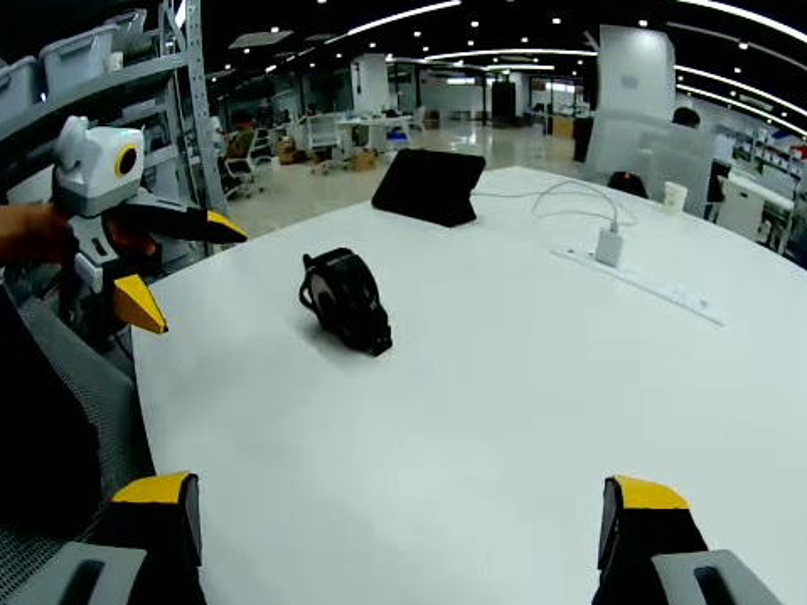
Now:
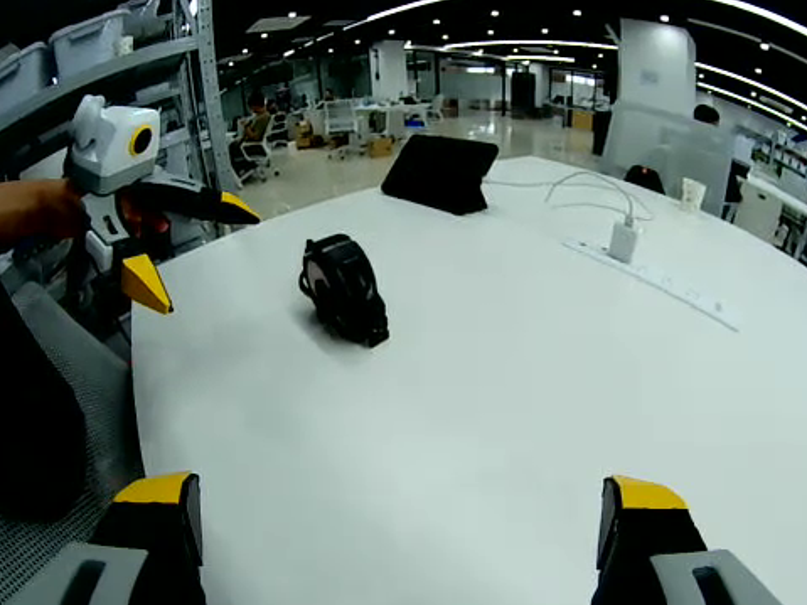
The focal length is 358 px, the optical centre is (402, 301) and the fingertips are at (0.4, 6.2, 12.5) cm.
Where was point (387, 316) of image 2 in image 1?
[389, 326]
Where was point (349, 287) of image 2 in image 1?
[353, 299]
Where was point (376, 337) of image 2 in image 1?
[380, 346]
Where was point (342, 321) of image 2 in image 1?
[348, 331]
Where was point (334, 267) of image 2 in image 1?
[339, 280]
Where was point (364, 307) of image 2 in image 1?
[368, 318]
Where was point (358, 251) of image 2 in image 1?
[361, 264]
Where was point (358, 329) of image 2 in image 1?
[362, 339]
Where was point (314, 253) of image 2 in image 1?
[318, 267]
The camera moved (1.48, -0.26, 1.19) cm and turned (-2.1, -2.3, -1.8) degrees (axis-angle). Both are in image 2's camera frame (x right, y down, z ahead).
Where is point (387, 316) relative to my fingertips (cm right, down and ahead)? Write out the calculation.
Same point in image 1: (389, 326)
Lens distortion: small
Corrected for the turn = (389, 326) rotated by (2.1, 2.3, 1.8) degrees = (403, 313)
Disparity in x = 403 - 387 = 16 px
Pixels from centre = 403 - 402 = 1 px
Depth = (focal length · move right - pixels from centre · move ahead) / disparity = (358 · 1.48 - 1 · 1.19) / 16 = (529.84 - 1.19) / 16 = 528.65 / 16 = 33.0 cm
Right of the camera = (x - centre x) · depth / focal length = (387 - 402) · 33.0 / 358 = -1.4 cm
Down from the camera = (y - centre y) · depth / focal length = (316 - 301) · 33.0 / 358 = 1.4 cm
From the fingertips = (right, down, depth) - fingertips = (-1.4, 1.4, 33.0) - (0.4, 6.2, 12.5) = (-1.8, -4.8, 20.5) cm
Is that point where the fingertips would close? no
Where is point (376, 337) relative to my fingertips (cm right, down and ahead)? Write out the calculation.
Same point in image 1: (380, 346)
Lens distortion: small
Corrected for the turn = (380, 346) rotated by (2.1, 2.3, 1.8) degrees = (393, 332)
Disparity in x = 393 - 376 = 17 px
Pixels from centre = 393 - 402 = -9 px
Depth = (focal length · move right - pixels from centre · move ahead) / disparity = (358 · 1.48 - (-9) · 1.19) / 17 = (529.84 - (-10.71)) / 17 = 540.55 / 17 = 31.8 cm
Right of the camera = (x - centre x) · depth / focal length = (376 - 402) · 31.8 / 358 = -2.3 cm
Down from the camera = (y - centre y) · depth / focal length = (337 - 301) · 31.8 / 358 = 3.2 cm
From the fingertips = (right, down, depth) - fingertips = (-2.3, 3.2, 31.8) - (0.4, 6.2, 12.5) = (-2.7, -3.0, 19.3) cm
Is that point where the fingertips would close? no
